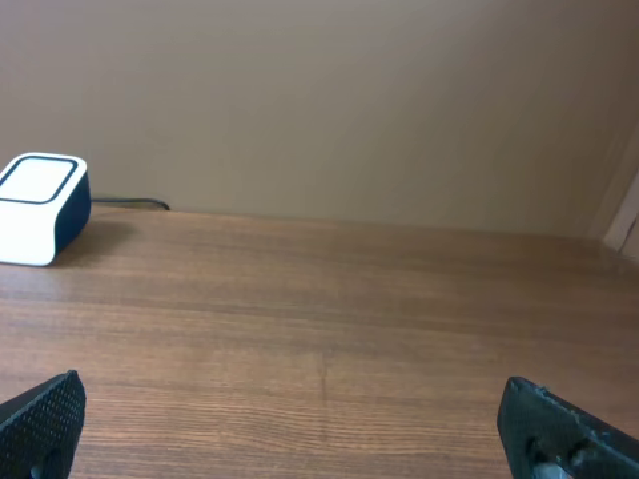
Relative to the end effector, the small white box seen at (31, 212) falls on the left.
The fingertips would draw level with the small white box after a forward move of 34.0 centimetres.
